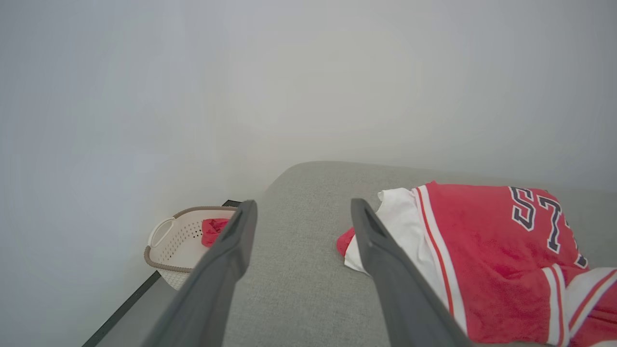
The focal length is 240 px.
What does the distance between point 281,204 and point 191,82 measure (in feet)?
1.886

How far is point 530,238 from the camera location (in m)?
0.233

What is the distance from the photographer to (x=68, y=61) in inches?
17.16

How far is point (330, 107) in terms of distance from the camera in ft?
2.202

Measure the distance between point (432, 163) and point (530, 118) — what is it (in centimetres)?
23.6

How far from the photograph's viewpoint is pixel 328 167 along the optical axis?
21.06 inches

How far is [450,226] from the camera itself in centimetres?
25.5

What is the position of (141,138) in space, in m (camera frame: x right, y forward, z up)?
(-0.440, 0.610, 0.121)

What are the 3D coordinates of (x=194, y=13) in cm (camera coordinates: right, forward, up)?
(-32.4, 64.7, 48.5)

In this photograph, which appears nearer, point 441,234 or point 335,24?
point 441,234

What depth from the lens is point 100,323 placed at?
560mm

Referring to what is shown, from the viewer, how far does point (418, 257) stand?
9.78 inches

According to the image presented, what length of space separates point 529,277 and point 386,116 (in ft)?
1.670

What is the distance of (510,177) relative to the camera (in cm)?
61.6

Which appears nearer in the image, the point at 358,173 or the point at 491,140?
the point at 358,173

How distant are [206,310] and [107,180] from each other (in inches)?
25.97

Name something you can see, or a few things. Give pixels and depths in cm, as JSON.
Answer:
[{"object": "basket", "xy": [173, 241], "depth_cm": 73.3}, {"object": "garment", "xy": [482, 250], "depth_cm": 23.3}]

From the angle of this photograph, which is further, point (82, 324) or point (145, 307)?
point (145, 307)
